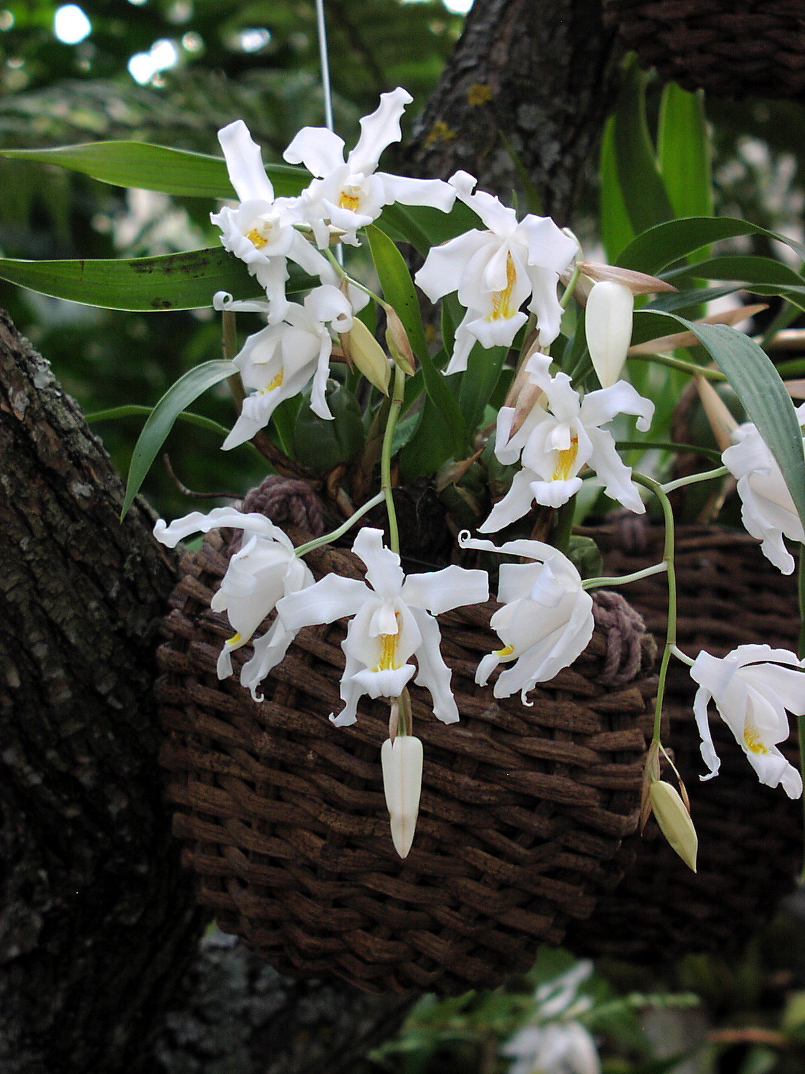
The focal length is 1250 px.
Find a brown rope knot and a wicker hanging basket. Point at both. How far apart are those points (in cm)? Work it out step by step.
Brown rope knot: pixel (618, 637), depth ~ 60.7 cm
Wicker hanging basket: pixel (333, 813), depth ~ 59.9 cm
Gap in the image plane ~ 16.2 cm
Depth gap = 60.7 - 59.9 = 0.8 cm
Distance = sqrt(gap in the image plane**2 + depth gap**2) = sqrt(16.2**2 + 0.8**2) = 16.2 cm
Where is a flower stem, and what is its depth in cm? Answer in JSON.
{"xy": [671, 591], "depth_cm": 57.0}
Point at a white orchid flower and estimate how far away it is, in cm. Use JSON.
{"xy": [389, 625], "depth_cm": 53.7}
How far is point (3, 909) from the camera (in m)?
0.74
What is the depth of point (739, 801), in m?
0.81
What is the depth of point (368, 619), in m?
0.55
